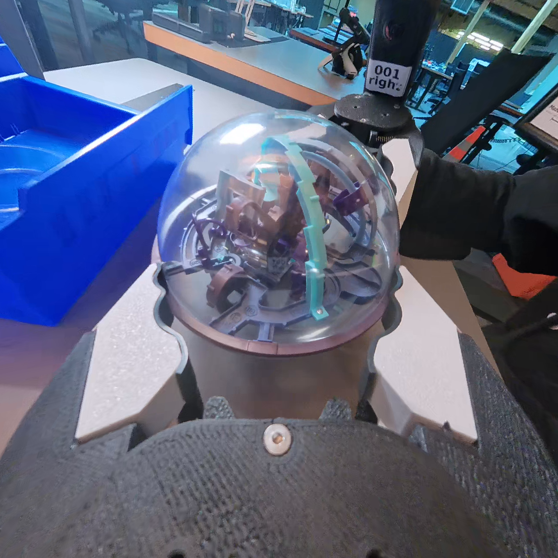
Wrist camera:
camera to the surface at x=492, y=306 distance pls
approx. 44.3 centimeters
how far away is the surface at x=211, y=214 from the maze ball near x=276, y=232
approx. 3.4 centimeters
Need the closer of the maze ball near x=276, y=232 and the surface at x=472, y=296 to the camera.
the maze ball near x=276, y=232
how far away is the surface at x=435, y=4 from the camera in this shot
approx. 16.7 centimeters
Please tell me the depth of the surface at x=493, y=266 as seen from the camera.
approx. 196.0 centimeters
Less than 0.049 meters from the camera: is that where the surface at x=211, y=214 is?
no
